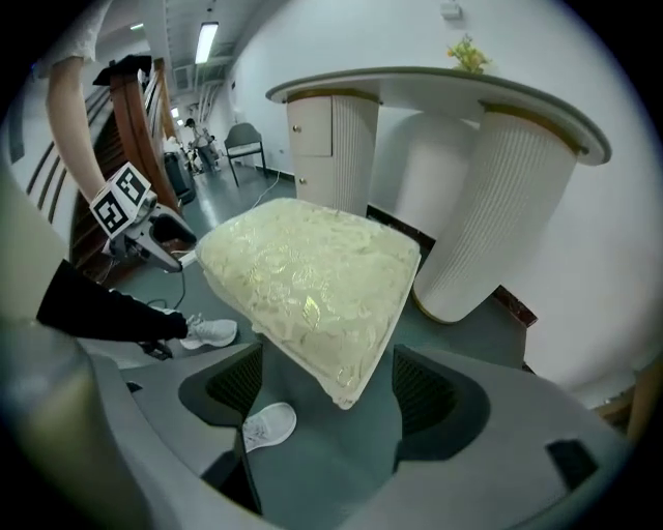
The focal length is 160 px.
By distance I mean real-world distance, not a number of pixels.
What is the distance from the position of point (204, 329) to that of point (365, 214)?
36.52 inches

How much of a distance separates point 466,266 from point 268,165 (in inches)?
110.46

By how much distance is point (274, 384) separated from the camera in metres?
0.417

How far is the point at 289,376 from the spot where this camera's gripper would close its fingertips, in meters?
0.462

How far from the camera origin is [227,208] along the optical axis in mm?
1513

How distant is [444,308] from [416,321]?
0.392 feet

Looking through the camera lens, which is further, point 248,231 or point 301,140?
point 301,140

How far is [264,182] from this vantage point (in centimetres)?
202.0

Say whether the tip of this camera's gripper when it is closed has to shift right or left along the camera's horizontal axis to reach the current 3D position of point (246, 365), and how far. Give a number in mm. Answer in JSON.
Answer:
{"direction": "left", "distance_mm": 34}

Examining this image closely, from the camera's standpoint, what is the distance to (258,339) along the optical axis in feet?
1.708

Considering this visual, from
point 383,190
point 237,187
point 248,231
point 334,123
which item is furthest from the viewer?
point 237,187

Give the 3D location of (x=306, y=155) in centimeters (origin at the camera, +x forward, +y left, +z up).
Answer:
(57.1, 9.4, 45.9)

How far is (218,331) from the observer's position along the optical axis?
0.467 m

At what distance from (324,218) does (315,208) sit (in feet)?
0.152

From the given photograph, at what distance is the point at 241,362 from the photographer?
62mm

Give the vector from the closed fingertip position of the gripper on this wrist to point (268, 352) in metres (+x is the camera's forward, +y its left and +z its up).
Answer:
(0.383, 0.202, -0.247)

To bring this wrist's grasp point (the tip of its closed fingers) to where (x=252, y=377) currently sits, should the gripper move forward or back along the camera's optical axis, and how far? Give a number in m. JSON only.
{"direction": "back", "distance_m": 0.038}

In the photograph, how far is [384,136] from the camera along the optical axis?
754mm

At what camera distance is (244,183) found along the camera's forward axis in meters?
2.103

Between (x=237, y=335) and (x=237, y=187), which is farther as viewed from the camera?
(x=237, y=187)

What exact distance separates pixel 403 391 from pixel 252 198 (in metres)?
2.031

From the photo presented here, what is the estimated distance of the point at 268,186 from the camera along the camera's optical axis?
187.1 cm

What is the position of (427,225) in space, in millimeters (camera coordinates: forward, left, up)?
(853, -600, 252)

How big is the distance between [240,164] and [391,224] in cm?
394.6

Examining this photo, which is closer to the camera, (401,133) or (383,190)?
(401,133)

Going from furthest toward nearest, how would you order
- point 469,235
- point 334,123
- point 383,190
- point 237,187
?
point 237,187
point 383,190
point 334,123
point 469,235

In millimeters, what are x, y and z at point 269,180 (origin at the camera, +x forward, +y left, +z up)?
(2068, 865, 1263)
